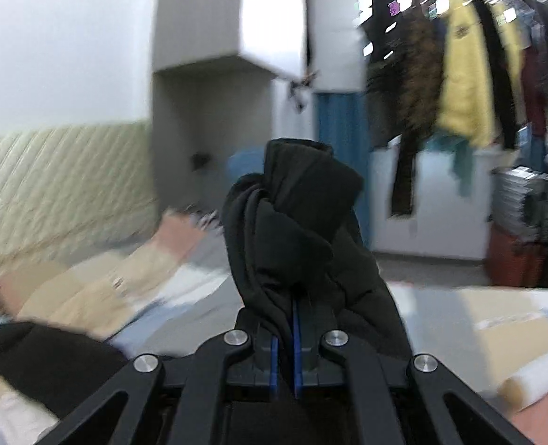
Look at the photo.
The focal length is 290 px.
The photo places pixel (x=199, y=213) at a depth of 150.5 centimeters.
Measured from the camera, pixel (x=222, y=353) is 7.2 centimeters away.
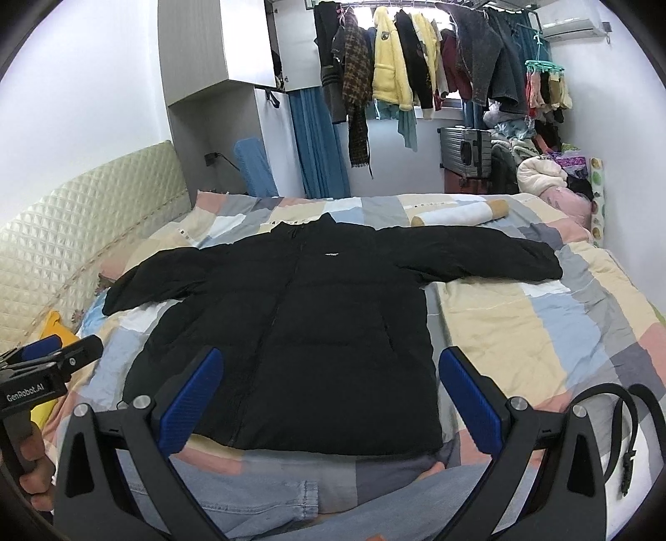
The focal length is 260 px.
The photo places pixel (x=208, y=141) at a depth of 154.5 centimeters.
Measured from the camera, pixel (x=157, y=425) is 5.6 centimeters away.
